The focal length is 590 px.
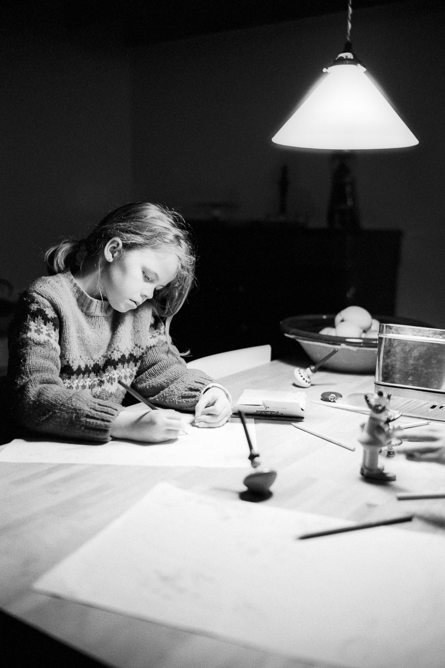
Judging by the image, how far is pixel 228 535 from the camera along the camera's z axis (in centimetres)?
73

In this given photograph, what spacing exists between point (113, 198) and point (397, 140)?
209cm

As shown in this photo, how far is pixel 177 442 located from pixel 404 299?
4.49ft

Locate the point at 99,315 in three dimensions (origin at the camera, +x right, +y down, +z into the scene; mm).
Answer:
(-292, -44, 1399)

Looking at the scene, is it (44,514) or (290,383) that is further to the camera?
(290,383)

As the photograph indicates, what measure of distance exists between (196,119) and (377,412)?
82.3 inches

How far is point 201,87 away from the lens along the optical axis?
2.62 m

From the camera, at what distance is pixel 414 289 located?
2.13 m

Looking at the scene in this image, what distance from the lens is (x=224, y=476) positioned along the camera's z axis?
0.91 meters

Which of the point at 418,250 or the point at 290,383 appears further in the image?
the point at 418,250

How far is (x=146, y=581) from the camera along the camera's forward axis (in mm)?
627

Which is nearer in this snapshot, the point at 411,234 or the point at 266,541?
the point at 266,541

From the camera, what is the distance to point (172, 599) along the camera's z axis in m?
0.60

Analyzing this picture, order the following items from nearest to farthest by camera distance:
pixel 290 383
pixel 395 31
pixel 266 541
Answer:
1. pixel 266 541
2. pixel 290 383
3. pixel 395 31

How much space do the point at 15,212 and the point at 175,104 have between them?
0.93m

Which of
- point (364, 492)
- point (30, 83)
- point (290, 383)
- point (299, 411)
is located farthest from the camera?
point (30, 83)

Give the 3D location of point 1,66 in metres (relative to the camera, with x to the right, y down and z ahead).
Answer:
(-1.01, -1.23, 2.71)

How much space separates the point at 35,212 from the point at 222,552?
8.46 ft

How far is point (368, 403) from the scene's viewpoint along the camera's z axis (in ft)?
3.26

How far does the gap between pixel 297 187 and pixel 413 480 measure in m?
1.62

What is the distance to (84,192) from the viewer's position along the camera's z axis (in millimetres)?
3145

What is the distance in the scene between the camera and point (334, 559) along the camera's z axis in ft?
2.24

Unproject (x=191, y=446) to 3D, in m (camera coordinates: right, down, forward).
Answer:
(-0.05, 0.20, 1.04)
